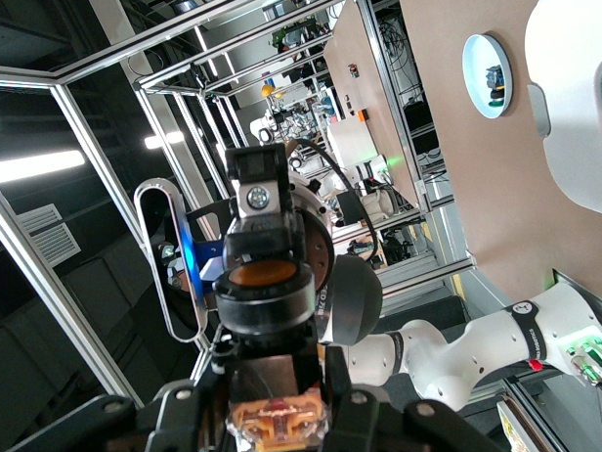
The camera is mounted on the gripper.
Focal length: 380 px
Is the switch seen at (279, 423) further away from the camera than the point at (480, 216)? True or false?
false
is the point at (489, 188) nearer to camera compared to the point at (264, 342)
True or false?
false
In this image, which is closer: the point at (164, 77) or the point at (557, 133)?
point at (557, 133)
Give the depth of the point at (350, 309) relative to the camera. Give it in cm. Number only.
34.6
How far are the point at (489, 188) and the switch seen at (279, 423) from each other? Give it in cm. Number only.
109.4
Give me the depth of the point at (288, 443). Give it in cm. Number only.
13.8
